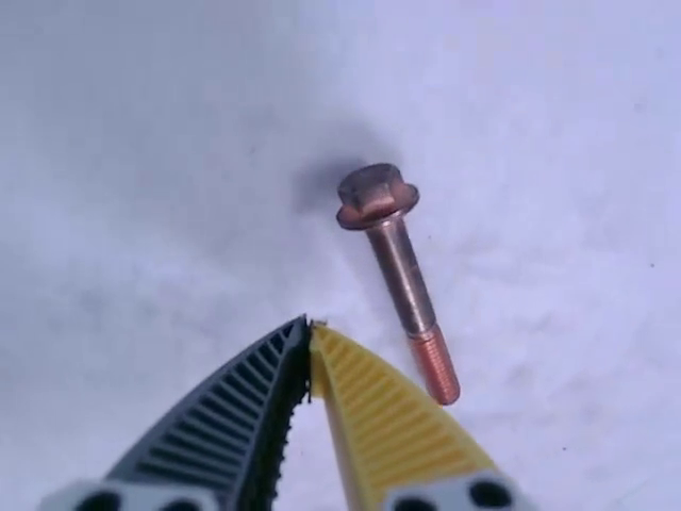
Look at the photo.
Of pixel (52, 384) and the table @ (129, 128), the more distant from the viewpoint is pixel (52, 384).
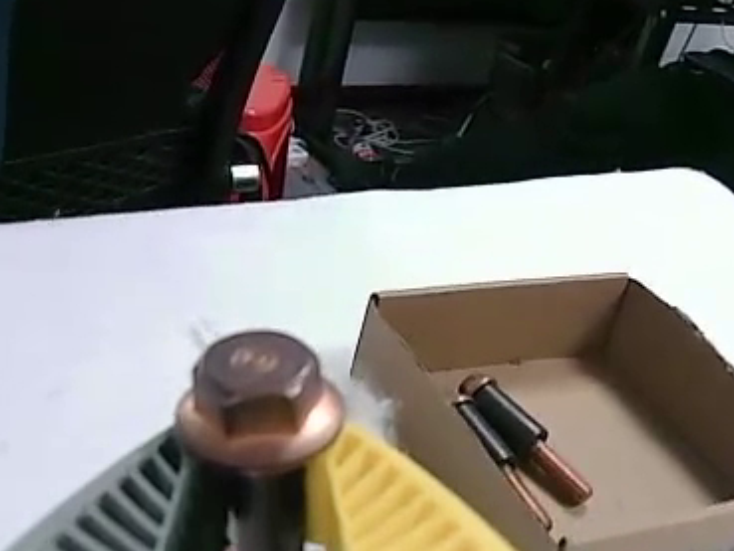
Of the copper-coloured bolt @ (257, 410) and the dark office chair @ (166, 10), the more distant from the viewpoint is the dark office chair.
